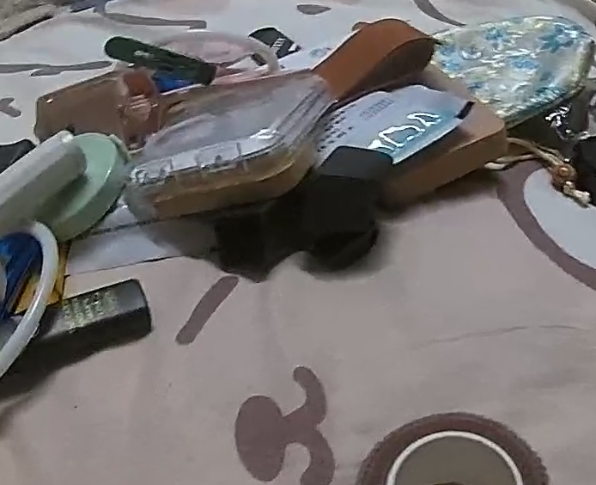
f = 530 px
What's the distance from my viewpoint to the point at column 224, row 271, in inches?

7.3

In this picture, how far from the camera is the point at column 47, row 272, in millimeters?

158

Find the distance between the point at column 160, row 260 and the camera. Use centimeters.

19.3

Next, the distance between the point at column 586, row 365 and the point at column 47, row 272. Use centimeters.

17.3

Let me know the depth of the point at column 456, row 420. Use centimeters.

10.8

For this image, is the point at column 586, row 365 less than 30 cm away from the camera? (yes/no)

yes

